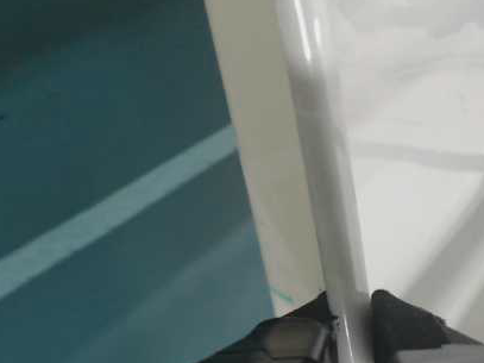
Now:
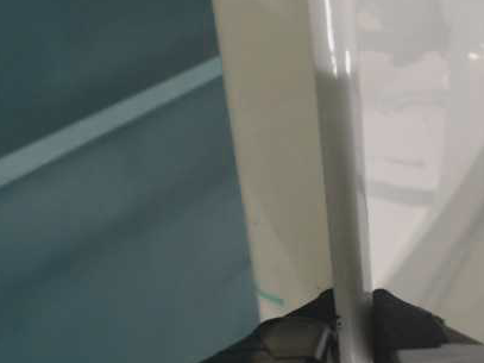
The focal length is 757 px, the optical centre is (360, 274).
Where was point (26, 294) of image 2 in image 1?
[229, 282]
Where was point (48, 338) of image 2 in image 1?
[247, 329]
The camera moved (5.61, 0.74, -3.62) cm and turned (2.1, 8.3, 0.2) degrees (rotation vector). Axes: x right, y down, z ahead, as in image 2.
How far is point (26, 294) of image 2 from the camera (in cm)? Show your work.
Match in image 1: (229, 282)
Lens distortion: small
Without the rotation = (229, 282) rotated by (-2.1, -8.3, -0.2) degrees = (112, 311)
Shift in x = 112 − 26 = 86 px
Pixels from centre = 112 − 360 = -248 px
Depth = (focal length × move right − pixels from centre × move ahead) ÷ shift = (757 × 5.61 − (-248) × (-3.62)) ÷ 86 = (4246.77 − 897.76) ÷ 86 = 3349.01 ÷ 86 = 38.9 cm
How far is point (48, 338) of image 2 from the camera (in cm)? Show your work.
Match in image 1: (247, 329)
Lens distortion: small
Without the rotation = (247, 329) rotated by (-2.1, -8.3, -0.2) degrees = (131, 360)
Shift in x = 131 − 48 = 83 px
Pixels from centre = 131 − 360 = -229 px
Depth = (focal length × move right − pixels from centre × move ahead) ÷ shift = (757 × 5.61 − (-229) × (-3.62)) ÷ 83 = (4246.77 − 828.98) ÷ 83 = 3417.79 ÷ 83 = 41.2 cm
